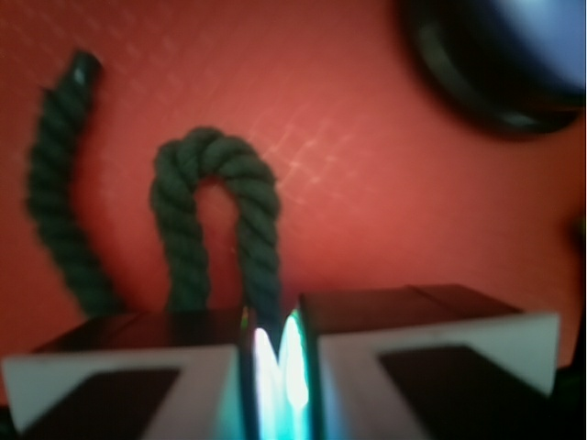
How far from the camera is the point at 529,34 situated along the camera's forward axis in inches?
3.06

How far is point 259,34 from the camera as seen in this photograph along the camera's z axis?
0.099 meters

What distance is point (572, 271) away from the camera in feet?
0.375

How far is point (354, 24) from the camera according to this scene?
10.2 centimetres

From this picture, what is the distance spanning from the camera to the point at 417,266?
0.108m

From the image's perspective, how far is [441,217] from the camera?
108mm

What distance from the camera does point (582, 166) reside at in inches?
4.40

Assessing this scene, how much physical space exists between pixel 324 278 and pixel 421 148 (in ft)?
0.189

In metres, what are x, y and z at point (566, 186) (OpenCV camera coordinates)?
(0.117, -0.015, 0.112)

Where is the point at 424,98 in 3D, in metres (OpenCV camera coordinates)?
(0.052, -0.045, 0.105)

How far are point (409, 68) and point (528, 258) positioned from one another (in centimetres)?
8.7

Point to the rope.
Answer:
[258,221]

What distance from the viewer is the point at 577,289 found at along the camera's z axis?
11.5 cm

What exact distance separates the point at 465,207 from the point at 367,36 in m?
0.071
